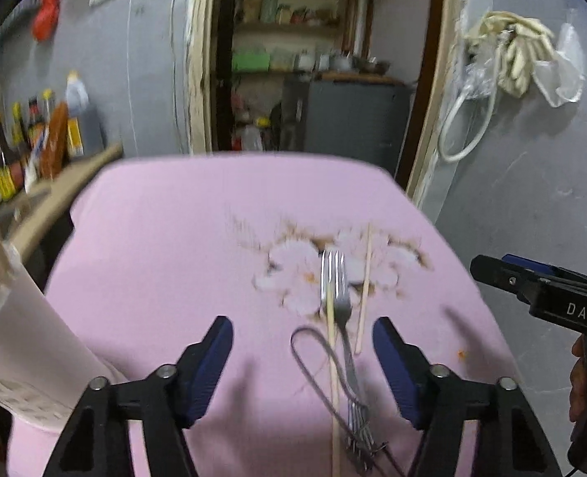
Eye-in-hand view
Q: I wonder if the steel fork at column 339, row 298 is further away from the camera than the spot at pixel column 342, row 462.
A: yes
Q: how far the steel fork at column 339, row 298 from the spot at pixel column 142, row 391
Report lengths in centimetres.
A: The straight-line distance between the steel fork at column 339, row 298 and the spot at pixel column 142, row 391 is 17.8 centimeters.
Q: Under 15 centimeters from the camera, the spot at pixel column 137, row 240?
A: no
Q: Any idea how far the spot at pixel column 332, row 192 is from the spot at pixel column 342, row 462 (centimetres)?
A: The straight-line distance between the spot at pixel column 332, row 192 and the spot at pixel column 342, row 462 is 32.1 centimeters.
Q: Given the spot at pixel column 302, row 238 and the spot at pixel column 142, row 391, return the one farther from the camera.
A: In this photo, of the spot at pixel column 302, row 238 and the spot at pixel column 142, row 391, the more distant one is the spot at pixel column 302, row 238.
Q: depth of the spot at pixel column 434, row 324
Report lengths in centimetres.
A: Seen from the camera, the spot at pixel column 434, row 324 lies at a depth of 18.8 centimeters.
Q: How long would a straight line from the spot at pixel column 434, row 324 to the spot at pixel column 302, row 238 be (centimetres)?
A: Measured point to point, the spot at pixel column 434, row 324 and the spot at pixel column 302, row 238 are 16.5 centimeters apart.
